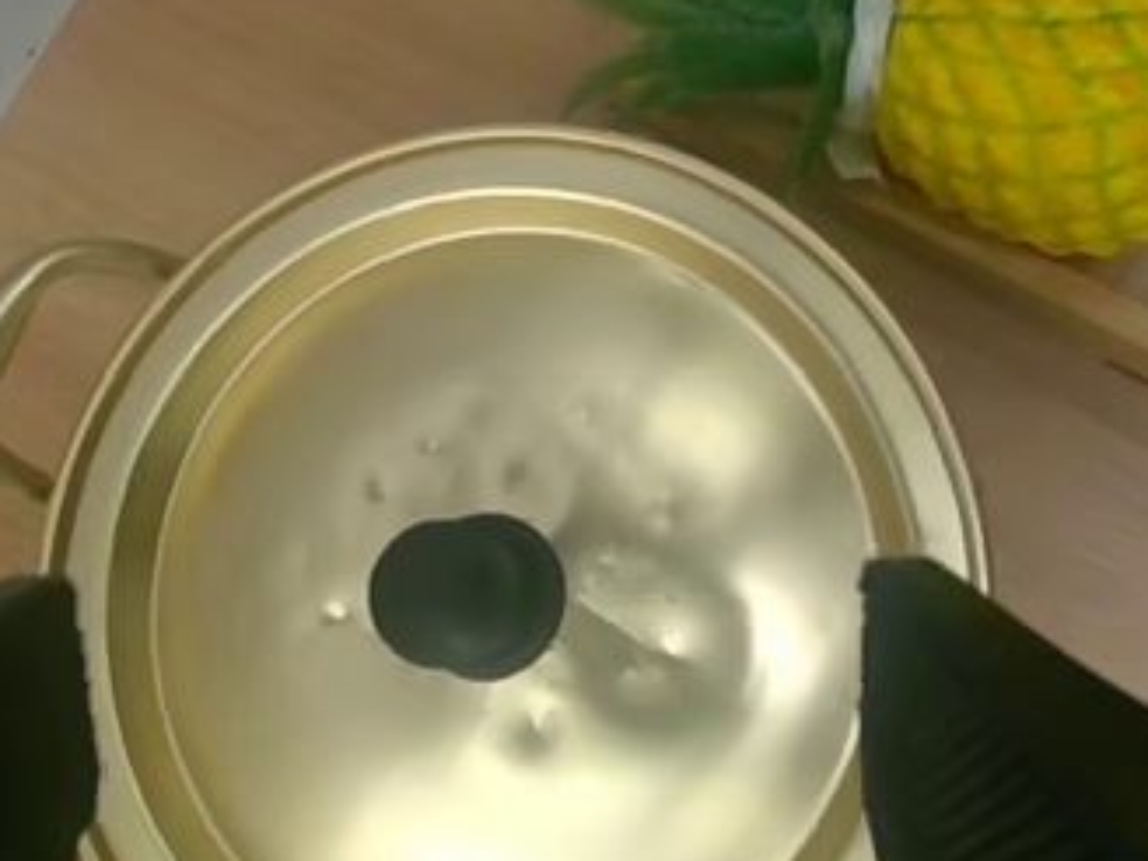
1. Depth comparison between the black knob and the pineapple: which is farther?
The pineapple
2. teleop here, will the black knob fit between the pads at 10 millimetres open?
No
